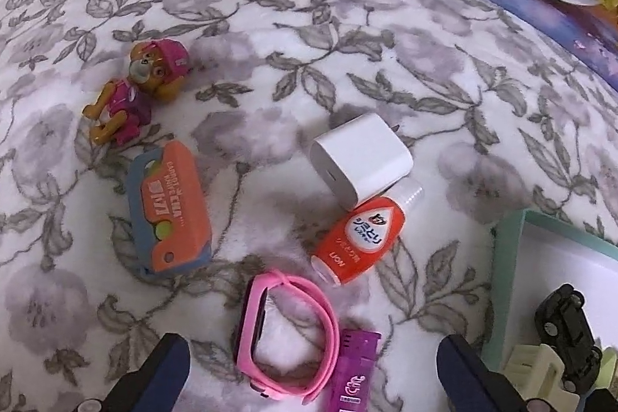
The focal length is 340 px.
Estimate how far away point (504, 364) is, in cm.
17.2
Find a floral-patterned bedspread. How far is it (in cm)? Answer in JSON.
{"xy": [29, 290], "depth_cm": 15.7}
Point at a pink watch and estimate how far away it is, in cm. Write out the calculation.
Position in the image: (307, 290)
Opposite edges: (239, 328), (337, 346)
Size in pixels = √((337 - 239)² + (346 - 328)²) = 100 px
Physical size ≈ 4.7 cm
Distance = focal length × physical size / size in pixels = 340 × 4.7 / 100 = 16.0 cm
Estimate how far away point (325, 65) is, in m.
0.215
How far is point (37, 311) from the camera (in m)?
0.155
